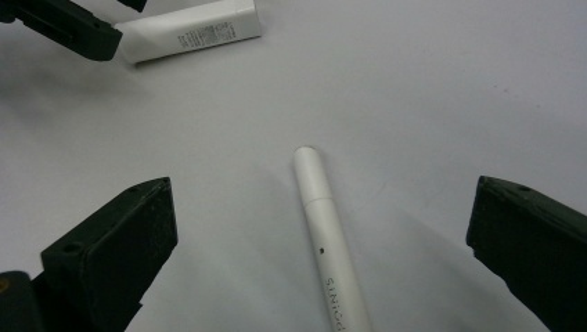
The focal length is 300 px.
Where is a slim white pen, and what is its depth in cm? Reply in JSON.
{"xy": [348, 309], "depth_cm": 9.8}
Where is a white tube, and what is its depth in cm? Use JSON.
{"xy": [220, 22], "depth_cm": 18.3}
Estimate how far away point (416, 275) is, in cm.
11.1
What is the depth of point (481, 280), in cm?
10.8
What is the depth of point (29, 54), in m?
0.227
